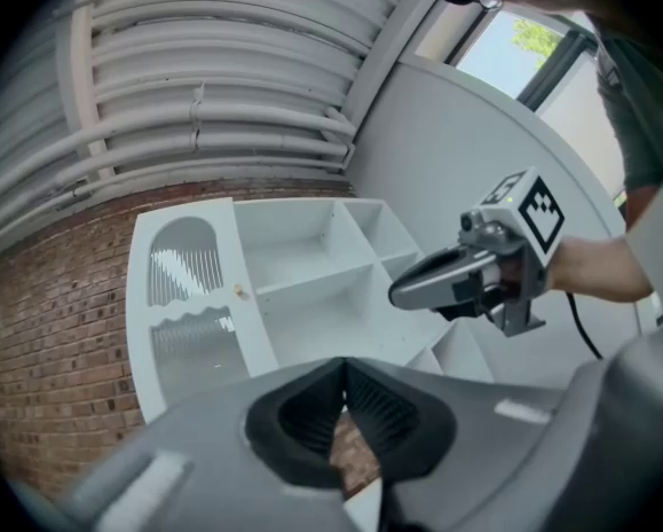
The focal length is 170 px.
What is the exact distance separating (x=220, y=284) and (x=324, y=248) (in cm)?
56.0

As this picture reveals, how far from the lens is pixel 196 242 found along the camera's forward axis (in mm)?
408

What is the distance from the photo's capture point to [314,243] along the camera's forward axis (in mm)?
889

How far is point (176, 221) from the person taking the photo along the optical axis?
40.8cm

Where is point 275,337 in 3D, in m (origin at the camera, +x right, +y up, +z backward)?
(-0.201, -0.255, -0.573)

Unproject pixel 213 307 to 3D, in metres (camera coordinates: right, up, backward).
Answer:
(-0.262, -0.091, -0.335)

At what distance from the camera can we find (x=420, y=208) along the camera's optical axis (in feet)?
3.389

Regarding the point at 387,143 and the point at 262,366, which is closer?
the point at 262,366

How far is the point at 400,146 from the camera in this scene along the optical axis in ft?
3.433

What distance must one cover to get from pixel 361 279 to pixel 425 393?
0.627 meters

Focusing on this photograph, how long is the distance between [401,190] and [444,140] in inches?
17.29

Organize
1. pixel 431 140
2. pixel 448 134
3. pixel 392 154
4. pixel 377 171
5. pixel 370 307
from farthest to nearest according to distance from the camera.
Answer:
1. pixel 377 171
2. pixel 392 154
3. pixel 431 140
4. pixel 448 134
5. pixel 370 307

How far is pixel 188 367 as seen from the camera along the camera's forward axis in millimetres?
276

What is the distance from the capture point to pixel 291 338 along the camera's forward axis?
23.28 inches

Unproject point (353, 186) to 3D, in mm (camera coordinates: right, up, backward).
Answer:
(199, 738, -1515)

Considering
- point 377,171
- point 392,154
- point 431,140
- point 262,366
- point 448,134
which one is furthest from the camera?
point 377,171

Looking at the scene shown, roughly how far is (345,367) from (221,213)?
1.820 feet

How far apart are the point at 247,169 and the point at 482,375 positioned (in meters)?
1.859

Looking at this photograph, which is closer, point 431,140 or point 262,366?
point 262,366

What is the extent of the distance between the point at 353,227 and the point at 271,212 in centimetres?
32.6

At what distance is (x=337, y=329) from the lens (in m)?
0.674

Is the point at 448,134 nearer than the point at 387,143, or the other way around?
the point at 448,134

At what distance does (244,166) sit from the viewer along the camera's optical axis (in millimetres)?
1072
